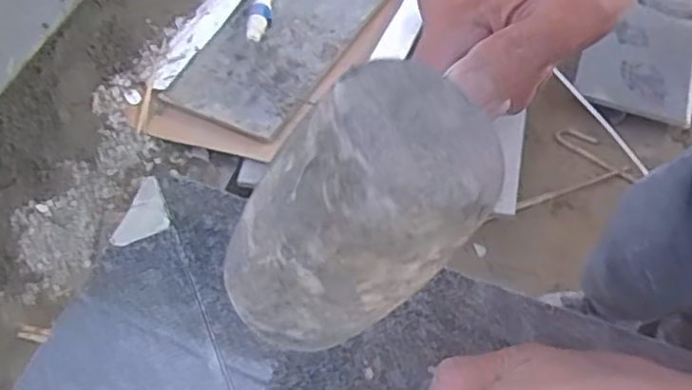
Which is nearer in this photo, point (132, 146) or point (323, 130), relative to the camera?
point (323, 130)

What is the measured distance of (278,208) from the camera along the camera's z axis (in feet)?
0.64

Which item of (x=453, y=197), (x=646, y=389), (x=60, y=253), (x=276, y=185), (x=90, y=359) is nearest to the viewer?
(x=453, y=197)

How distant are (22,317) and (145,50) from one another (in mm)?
781

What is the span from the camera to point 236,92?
1669 millimetres

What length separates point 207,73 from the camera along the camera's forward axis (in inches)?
69.22

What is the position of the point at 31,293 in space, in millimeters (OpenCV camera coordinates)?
(-691, 217, 1478)

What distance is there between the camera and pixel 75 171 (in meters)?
1.65

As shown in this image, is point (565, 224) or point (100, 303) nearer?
point (100, 303)

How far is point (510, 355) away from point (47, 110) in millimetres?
1657

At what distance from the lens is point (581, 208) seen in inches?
60.58

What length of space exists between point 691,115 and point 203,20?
1329mm

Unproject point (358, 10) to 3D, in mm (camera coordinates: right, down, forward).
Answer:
(32, -465, 1697)

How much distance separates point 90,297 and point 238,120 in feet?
4.33

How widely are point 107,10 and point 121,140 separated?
16.96 inches

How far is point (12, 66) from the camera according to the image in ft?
6.37

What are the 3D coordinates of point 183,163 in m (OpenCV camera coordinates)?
(-0.399, -0.078, 1.653)

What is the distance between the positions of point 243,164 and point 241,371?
129.1 cm

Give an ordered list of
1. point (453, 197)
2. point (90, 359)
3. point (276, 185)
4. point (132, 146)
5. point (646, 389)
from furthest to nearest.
point (132, 146), point (90, 359), point (646, 389), point (276, 185), point (453, 197)

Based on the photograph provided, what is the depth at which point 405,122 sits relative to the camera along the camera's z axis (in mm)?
182

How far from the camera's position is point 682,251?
559 mm

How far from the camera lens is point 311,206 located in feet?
0.60
